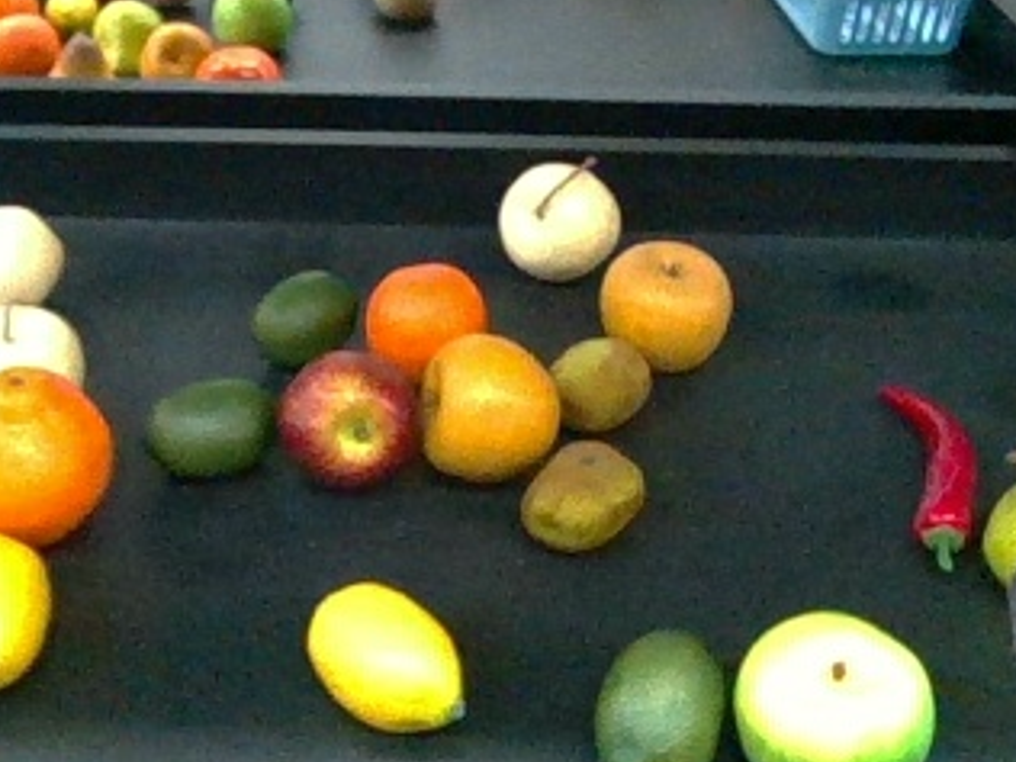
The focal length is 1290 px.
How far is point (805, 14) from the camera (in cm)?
140.4
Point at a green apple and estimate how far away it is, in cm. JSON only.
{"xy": [827, 712], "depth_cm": 54.9}
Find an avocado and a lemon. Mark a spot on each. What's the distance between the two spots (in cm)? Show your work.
Avocado: at (663, 712), depth ≈ 56.8 cm
Lemon: at (384, 657), depth ≈ 60.2 cm
Difference across the image ≈ 12.5 cm
Depth difference = 60.2 − 56.8 = 3.4 cm
Distance = √(difference across the image² + depth difference²) = √(12.5² + 3.4²) = 13.0 cm
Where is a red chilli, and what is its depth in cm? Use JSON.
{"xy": [940, 471], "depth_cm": 74.3}
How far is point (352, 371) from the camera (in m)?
0.762
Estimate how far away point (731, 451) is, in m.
0.792
